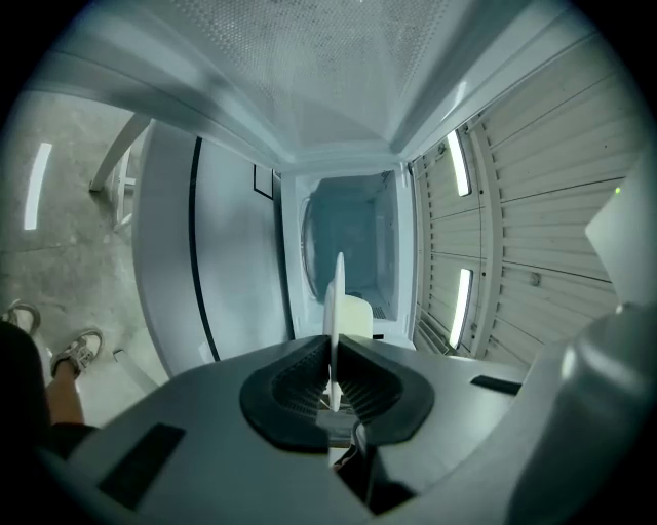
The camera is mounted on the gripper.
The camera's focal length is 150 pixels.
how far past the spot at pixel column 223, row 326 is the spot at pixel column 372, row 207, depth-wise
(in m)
0.344 m
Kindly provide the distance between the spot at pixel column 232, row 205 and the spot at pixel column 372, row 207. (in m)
0.424 m
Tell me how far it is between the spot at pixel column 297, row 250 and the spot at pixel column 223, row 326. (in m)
0.168 m
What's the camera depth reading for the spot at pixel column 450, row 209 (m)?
2.378 m
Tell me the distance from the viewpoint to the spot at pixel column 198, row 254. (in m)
0.119 m
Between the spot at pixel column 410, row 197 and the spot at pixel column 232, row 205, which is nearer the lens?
the spot at pixel column 232, row 205
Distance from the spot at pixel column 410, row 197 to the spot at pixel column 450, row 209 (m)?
3.097 m
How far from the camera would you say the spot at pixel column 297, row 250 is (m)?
0.271 m
